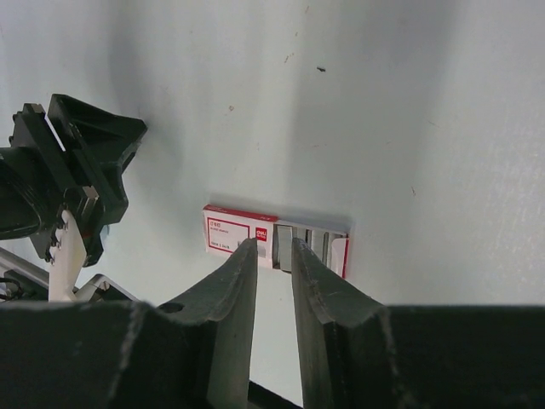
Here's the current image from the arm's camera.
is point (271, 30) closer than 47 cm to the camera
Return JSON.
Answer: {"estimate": true}
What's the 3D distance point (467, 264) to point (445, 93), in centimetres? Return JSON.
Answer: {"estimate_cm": 9.9}
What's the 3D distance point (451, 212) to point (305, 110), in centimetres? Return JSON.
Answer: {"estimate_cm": 11.2}
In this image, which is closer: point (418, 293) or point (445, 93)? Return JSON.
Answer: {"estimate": "point (445, 93)"}
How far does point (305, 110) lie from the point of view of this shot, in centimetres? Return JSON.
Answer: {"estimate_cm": 22.5}
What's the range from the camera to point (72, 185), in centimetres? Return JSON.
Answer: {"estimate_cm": 20.4}
